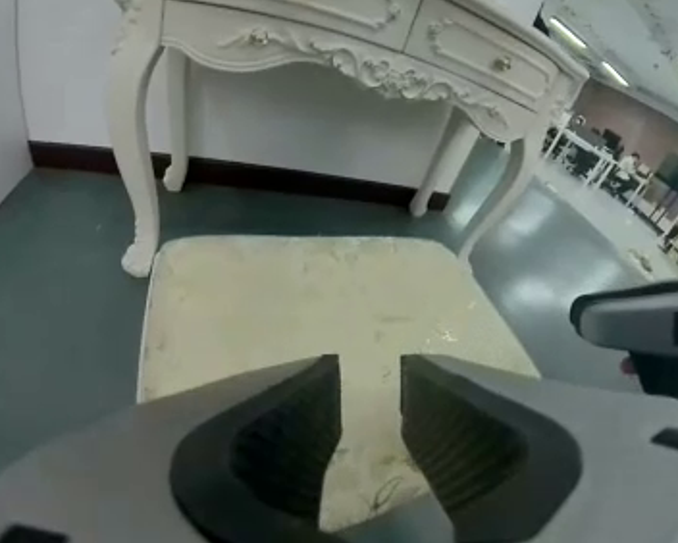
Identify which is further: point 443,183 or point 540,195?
point 540,195

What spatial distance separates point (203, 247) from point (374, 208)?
39.63 inches

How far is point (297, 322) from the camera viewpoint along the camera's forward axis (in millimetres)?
232

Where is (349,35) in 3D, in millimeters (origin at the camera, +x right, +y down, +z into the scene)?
(10, -383, 384)

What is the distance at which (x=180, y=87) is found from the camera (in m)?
0.66

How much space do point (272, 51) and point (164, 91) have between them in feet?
1.91

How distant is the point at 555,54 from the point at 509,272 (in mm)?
1033

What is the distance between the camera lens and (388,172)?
1120 millimetres

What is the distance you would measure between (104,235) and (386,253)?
0.83 meters

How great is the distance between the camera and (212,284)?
234mm

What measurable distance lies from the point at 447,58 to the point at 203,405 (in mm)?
610

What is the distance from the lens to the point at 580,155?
4.44 meters

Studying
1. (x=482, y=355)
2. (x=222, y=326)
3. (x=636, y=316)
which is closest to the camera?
(x=636, y=316)

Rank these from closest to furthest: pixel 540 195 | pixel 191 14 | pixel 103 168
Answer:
pixel 191 14 → pixel 103 168 → pixel 540 195

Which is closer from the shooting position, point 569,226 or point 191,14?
point 191,14

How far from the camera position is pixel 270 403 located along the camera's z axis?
75 mm

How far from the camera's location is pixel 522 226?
164.5cm

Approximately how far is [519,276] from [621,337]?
1.35 m

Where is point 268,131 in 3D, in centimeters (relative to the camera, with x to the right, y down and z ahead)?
(-24.7, -46.5, 90.8)

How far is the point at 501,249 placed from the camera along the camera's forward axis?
1.38m

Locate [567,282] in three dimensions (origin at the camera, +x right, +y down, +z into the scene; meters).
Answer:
(1.244, 0.099, 1.343)

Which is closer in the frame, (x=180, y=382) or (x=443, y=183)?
(x=180, y=382)

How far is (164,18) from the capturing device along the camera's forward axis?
31.6cm
